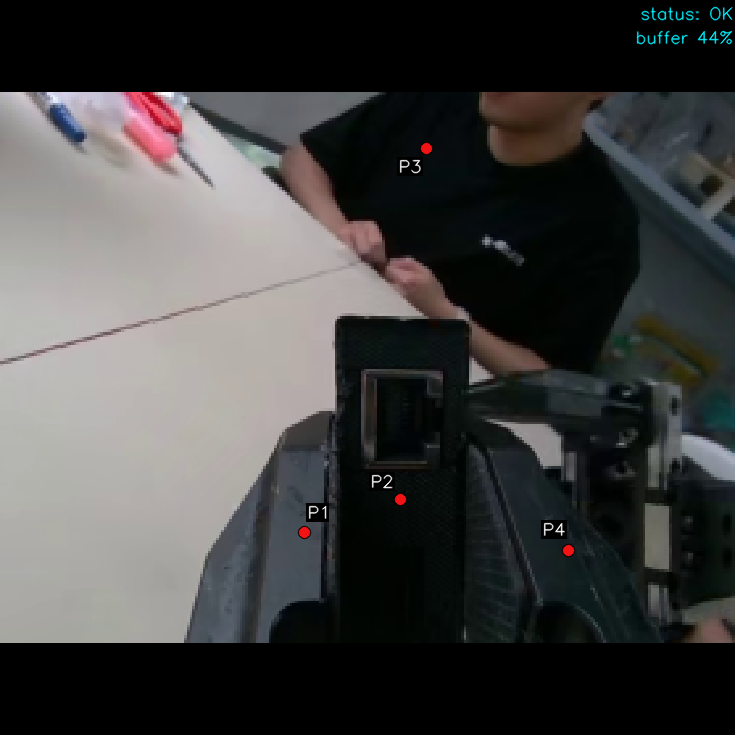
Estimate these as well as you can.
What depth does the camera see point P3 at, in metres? Approximately 0.864 m.
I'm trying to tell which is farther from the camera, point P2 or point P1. Point P2.
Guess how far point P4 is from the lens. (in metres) Approximately 0.065 m.
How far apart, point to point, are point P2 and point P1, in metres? Approximately 0.024 m.
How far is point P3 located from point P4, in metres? Approximately 0.874 m.
